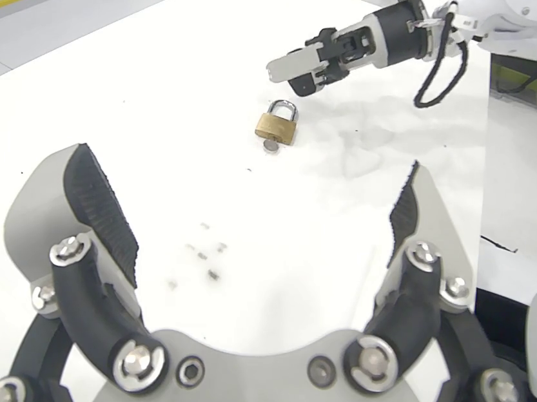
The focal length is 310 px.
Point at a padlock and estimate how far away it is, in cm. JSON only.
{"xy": [276, 123], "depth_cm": 35.3}
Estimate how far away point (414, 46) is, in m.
0.293
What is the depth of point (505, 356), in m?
0.540
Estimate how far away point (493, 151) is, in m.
1.446
